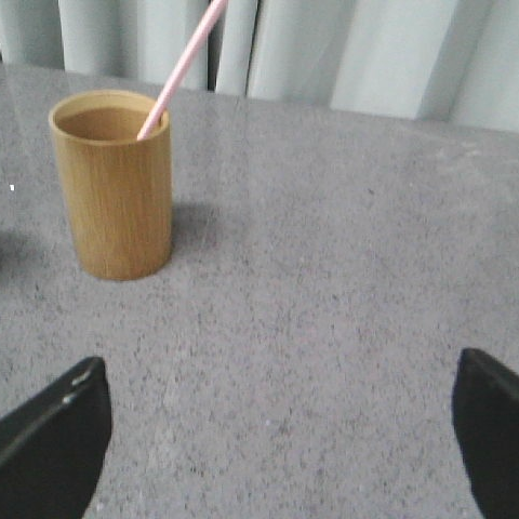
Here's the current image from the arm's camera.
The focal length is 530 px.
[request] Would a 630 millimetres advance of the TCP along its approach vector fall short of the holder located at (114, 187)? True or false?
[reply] False.
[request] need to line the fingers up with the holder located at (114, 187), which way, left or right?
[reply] Left.
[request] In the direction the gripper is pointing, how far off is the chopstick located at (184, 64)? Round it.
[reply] 0.31 metres.
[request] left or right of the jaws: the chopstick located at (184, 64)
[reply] Left.
